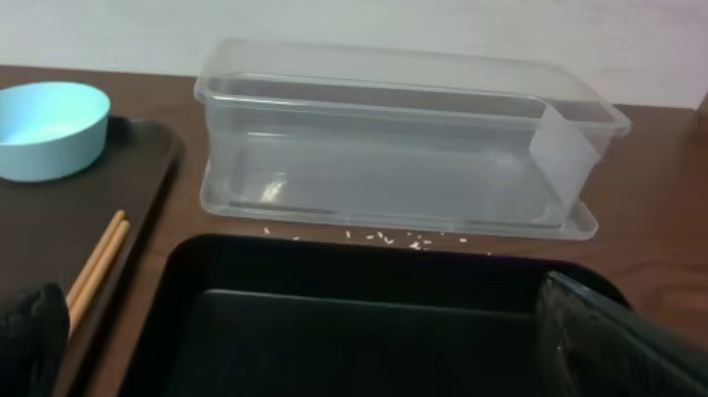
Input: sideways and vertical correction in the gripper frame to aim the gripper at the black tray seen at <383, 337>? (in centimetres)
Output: 5.6 centimetres right, then 15.5 centimetres down.
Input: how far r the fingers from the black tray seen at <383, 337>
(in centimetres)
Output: 21.8 centimetres.
